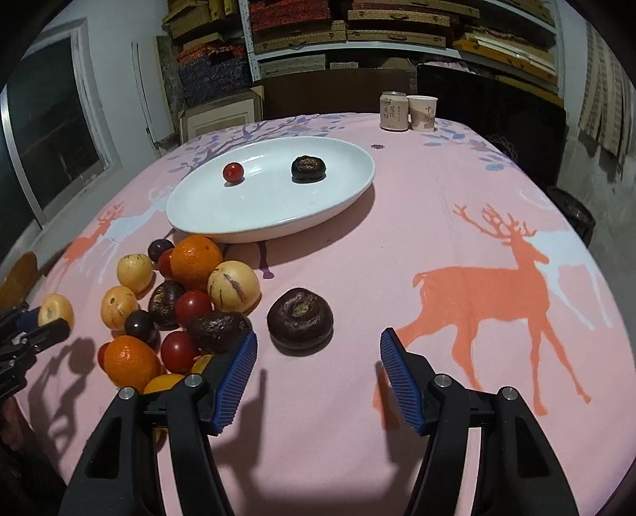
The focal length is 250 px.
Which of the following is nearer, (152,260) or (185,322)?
(185,322)

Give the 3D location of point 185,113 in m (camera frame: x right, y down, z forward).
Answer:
(-0.930, -1.083, 1.237)

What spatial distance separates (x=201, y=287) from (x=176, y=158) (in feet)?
1.737

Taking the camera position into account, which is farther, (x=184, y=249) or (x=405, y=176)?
(x=405, y=176)

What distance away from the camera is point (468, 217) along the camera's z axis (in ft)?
0.745

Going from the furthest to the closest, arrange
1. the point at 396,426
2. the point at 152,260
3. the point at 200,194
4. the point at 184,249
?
1. the point at 200,194
2. the point at 152,260
3. the point at 184,249
4. the point at 396,426

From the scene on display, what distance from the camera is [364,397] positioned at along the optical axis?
12.5 centimetres

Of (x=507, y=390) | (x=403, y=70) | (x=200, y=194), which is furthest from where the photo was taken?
(x=403, y=70)

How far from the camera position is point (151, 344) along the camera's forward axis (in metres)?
0.160

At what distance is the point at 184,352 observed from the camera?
13.1cm

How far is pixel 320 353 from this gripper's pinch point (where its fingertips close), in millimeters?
25

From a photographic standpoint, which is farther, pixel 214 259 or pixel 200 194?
pixel 200 194

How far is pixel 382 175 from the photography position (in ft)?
1.003

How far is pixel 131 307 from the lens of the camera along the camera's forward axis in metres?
0.168

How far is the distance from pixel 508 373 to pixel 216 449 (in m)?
0.189

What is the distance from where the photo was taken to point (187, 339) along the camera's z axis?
13.8cm

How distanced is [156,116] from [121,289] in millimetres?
1675

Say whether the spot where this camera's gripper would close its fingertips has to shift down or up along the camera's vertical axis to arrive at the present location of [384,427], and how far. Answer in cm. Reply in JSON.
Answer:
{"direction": "down", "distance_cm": 4.9}

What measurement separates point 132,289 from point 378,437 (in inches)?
9.43

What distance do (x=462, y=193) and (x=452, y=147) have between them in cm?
19.8

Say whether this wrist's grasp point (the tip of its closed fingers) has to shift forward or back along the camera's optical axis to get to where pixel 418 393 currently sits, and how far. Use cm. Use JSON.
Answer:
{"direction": "back", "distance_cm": 5.9}

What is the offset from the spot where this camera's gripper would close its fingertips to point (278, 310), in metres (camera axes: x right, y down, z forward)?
(-0.028, -0.011, 0.024)

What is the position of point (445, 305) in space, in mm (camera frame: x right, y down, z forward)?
(91, 25, 161)

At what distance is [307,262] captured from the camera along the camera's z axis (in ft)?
0.680

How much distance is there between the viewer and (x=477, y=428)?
0.097 m

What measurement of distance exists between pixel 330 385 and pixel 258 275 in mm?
111

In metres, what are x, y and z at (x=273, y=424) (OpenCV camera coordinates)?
(-0.027, 0.088, 0.118)
